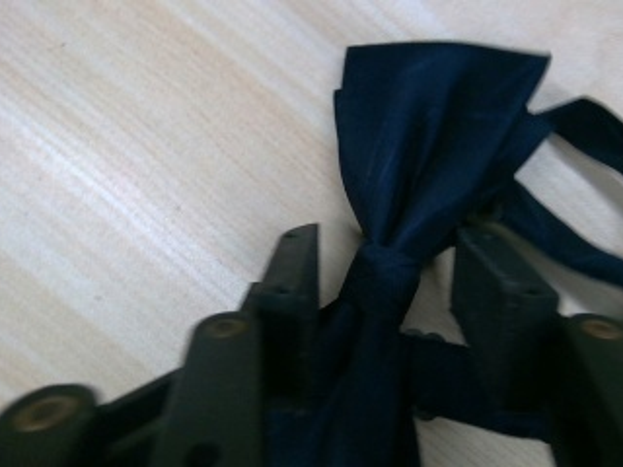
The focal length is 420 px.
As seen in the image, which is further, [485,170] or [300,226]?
[300,226]

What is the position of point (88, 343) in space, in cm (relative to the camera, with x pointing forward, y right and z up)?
(12.7, -6.4, -3.2)

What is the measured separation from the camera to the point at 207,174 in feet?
0.399

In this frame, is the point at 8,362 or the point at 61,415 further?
the point at 8,362

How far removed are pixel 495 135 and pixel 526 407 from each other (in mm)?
56

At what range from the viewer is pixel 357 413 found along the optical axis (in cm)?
9.3

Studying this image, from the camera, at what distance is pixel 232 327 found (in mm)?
69

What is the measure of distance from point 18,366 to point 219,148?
0.086 metres

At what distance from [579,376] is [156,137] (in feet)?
0.376

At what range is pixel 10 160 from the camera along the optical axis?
0.126m

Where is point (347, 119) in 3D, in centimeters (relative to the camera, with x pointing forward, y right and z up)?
(9.9, 0.9, 2.7)

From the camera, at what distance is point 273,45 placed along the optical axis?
117mm

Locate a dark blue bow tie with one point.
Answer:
(425,127)

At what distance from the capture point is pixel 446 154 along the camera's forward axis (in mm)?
92

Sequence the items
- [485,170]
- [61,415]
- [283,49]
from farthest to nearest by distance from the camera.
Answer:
[283,49] > [485,170] > [61,415]

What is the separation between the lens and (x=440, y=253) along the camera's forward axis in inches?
3.83

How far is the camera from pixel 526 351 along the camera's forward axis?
6.9 cm

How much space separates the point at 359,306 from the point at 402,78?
0.052 meters
